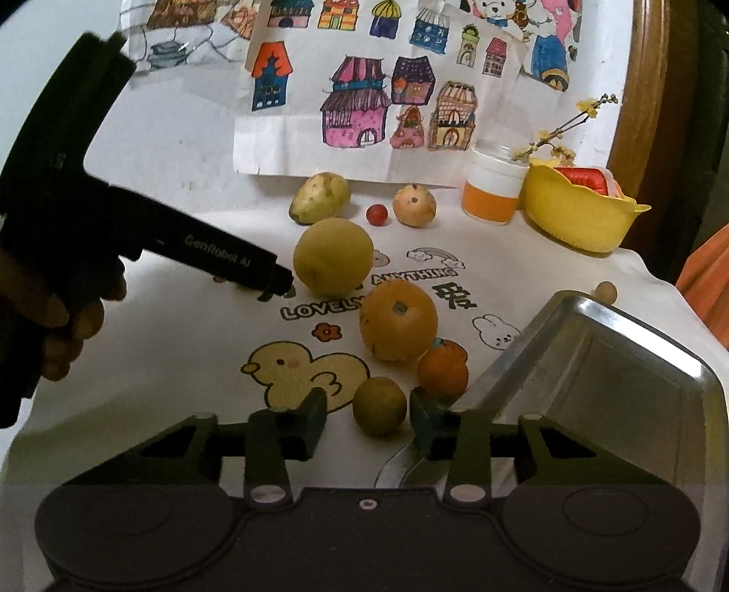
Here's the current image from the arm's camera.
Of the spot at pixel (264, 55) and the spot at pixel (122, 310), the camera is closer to the spot at pixel (122, 310).
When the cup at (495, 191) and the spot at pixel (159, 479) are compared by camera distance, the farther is the cup at (495, 191).
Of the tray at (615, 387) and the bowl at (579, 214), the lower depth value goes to the tray.
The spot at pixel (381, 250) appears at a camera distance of thirty-three centimetres.
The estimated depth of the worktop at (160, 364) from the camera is eighteen centimetres.
